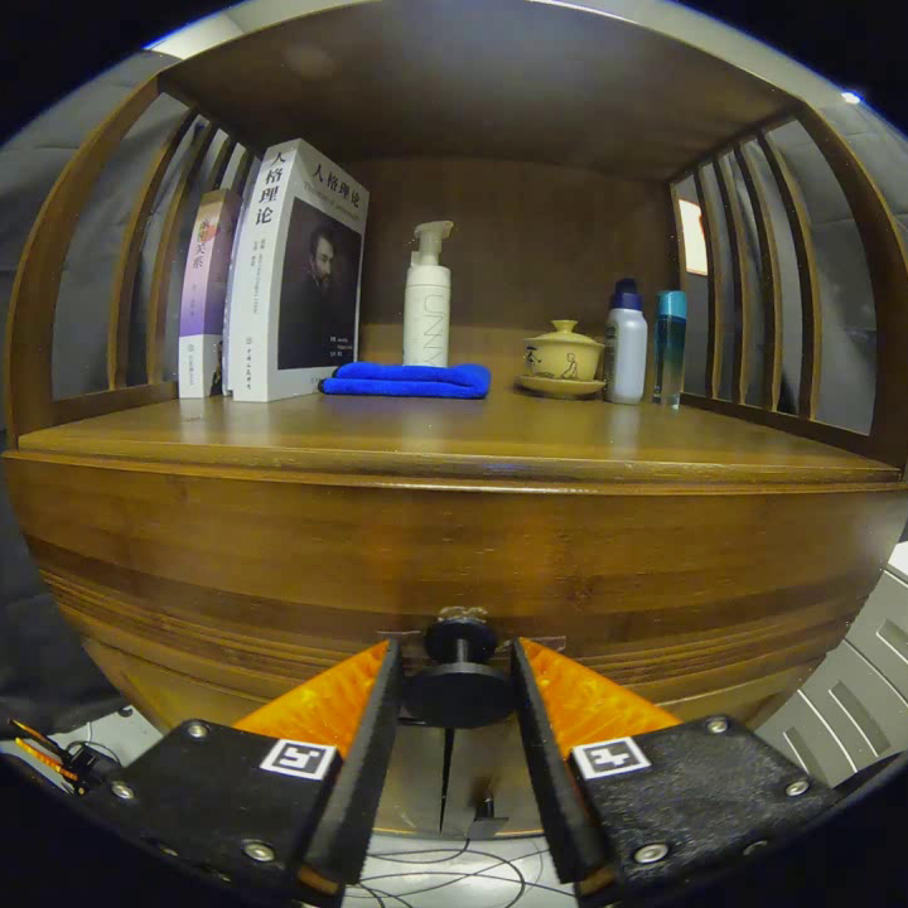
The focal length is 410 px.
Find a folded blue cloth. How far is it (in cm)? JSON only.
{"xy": [407, 380], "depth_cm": 33.3}
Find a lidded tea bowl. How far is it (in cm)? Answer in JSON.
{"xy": [564, 356], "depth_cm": 34.5}
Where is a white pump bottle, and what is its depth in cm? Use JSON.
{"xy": [426, 303], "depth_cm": 35.0}
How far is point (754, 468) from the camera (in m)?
0.138
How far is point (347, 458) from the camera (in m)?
0.140
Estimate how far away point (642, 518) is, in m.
0.141
